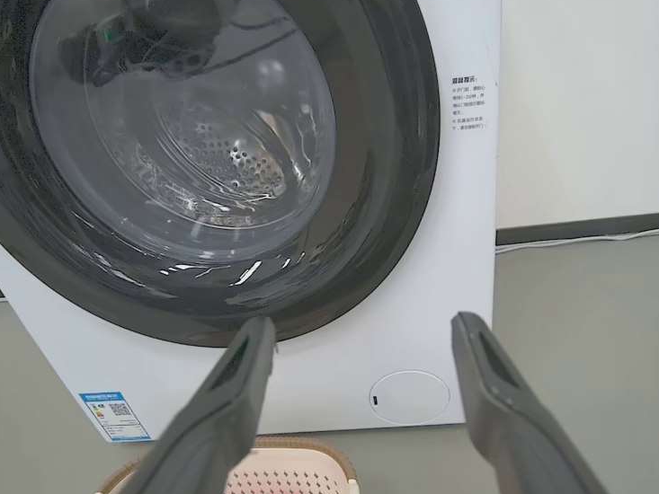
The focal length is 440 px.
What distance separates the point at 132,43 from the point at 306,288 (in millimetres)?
308

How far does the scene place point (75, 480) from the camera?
2.328ft

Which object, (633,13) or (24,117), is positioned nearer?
(24,117)

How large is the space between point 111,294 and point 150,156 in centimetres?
17.2

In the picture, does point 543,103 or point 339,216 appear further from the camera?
point 543,103

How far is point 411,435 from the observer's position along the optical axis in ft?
2.170

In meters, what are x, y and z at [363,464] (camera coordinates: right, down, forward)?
(0.050, 0.324, 0.628)

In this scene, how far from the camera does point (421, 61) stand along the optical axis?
0.407m

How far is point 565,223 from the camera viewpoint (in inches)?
43.80

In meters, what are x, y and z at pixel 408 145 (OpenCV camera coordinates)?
(0.079, -0.101, 0.445)

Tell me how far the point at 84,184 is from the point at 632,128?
109.2cm

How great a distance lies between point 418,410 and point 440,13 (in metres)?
0.524

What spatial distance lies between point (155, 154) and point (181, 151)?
2.9 cm

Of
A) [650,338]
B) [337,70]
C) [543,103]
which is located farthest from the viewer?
[543,103]

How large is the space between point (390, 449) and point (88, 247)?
496 millimetres

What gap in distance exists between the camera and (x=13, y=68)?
0.455 m

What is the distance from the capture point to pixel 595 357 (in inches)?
28.62

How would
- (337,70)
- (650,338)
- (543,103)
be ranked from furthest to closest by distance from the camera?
1. (543,103)
2. (650,338)
3. (337,70)

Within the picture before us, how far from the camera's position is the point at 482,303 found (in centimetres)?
54.1

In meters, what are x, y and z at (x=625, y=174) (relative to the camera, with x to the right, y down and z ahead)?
(0.716, -0.177, 1.039)

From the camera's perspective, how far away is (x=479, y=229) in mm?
503

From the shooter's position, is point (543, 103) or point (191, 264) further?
point (543, 103)

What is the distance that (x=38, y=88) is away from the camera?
0.473m
